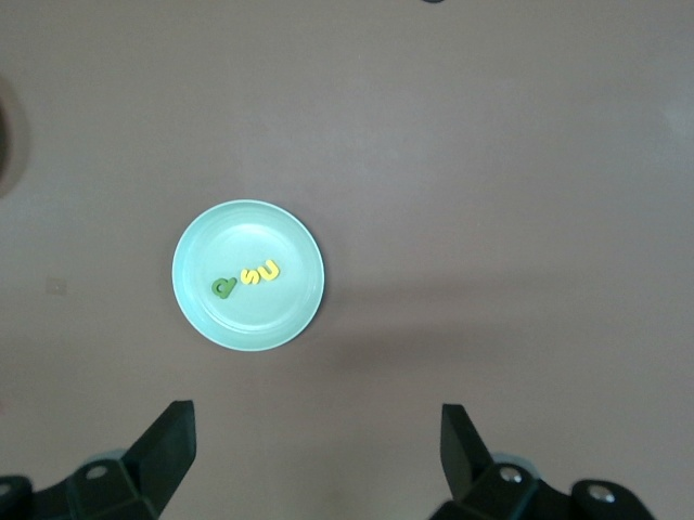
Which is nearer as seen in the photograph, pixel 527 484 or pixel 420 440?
pixel 527 484

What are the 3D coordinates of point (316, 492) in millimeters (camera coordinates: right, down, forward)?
(-48, 333, 601)

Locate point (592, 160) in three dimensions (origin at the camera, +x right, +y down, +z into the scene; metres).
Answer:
(0.312, -0.130, 0.535)

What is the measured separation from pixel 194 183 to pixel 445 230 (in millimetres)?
338

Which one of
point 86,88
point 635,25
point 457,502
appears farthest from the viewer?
point 86,88

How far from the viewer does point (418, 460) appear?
58.9 centimetres

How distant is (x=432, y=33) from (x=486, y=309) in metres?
0.363

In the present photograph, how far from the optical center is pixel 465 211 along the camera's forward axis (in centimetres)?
54.9

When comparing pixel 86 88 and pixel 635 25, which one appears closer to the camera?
pixel 635 25

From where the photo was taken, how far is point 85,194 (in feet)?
1.856

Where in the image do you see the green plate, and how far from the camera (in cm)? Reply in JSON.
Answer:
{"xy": [284, 309], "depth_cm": 56.4}

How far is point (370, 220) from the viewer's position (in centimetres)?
55.5

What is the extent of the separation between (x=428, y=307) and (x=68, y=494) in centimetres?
49.6

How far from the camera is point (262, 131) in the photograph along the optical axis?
0.547 metres

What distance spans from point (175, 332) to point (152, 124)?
0.283 meters

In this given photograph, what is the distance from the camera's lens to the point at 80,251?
1.887ft

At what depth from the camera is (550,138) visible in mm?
534

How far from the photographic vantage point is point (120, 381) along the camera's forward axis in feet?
1.952
